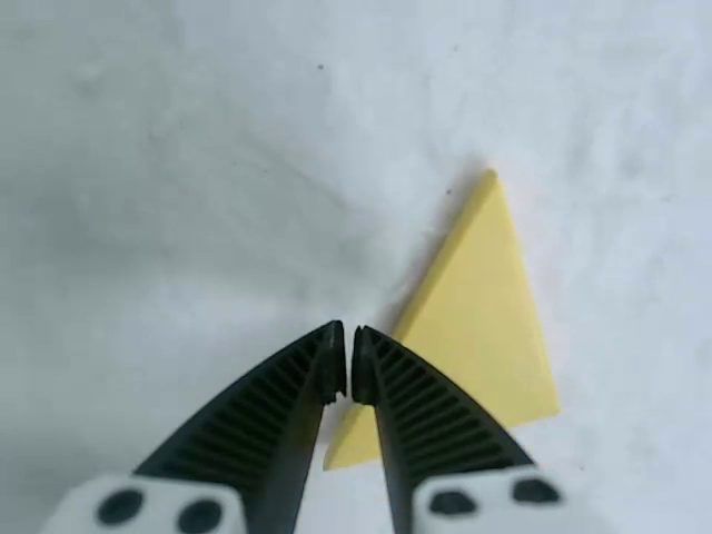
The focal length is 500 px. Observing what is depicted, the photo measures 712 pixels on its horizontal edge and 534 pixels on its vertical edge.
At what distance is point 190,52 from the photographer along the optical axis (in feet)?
0.37

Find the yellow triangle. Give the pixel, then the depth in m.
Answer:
(478, 324), 0.129 m

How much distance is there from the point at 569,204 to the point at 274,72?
7.6 centimetres

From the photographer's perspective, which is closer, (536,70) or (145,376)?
(536,70)

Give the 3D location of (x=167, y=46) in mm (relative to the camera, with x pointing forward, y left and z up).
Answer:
(112, 40, 47)

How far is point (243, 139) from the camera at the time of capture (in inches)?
4.69

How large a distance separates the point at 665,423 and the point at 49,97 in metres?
0.19

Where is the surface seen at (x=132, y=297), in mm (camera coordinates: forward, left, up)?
(137, 58, -10)

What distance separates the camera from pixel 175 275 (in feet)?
0.44

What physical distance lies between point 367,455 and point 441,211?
72 mm

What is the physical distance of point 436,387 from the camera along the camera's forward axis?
0.10 meters

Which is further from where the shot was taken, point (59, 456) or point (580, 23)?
point (59, 456)

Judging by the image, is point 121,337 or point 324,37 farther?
point 121,337

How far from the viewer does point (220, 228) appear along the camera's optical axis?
0.13 m

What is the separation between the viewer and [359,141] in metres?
0.12

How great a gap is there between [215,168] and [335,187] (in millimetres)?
29

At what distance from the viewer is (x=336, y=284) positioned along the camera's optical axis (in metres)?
0.13

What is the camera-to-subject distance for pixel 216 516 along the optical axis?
7.5 centimetres
